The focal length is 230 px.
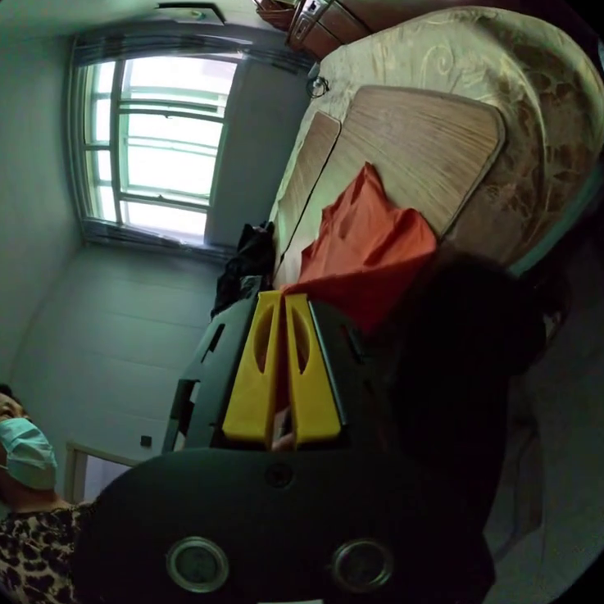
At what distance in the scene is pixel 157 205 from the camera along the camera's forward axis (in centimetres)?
313.0

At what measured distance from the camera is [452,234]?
1.212 feet

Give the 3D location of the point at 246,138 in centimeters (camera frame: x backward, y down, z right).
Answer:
(-238.9, -205.7, -66.1)

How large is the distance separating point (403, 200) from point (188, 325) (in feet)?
10.72

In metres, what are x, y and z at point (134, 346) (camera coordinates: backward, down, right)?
(-2.583, 0.612, -2.279)

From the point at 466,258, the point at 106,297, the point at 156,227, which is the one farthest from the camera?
the point at 156,227

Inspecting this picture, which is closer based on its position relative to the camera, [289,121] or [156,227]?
[289,121]

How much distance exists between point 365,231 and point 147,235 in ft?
13.06

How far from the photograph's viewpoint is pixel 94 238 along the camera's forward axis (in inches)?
117.97

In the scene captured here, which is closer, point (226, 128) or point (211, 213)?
point (226, 128)

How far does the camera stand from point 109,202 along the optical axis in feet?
9.45

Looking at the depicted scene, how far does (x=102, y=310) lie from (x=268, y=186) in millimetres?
3085

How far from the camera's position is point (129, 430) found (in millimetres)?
1969

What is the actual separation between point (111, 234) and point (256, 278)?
3.44 meters

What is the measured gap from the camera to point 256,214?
3317mm

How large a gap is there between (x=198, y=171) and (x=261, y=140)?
1168 mm

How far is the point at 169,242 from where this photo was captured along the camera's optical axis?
346.4 centimetres

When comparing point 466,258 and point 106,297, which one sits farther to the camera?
point 106,297

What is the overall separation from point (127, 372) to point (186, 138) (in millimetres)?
3287

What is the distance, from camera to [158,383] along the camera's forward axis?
2.46 m

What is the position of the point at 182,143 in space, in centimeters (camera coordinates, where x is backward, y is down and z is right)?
(-249.0, -225.7, -164.3)

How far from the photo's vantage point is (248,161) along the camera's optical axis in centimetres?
264.4

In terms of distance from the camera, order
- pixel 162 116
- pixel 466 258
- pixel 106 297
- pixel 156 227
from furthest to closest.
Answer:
pixel 156 227, pixel 106 297, pixel 162 116, pixel 466 258
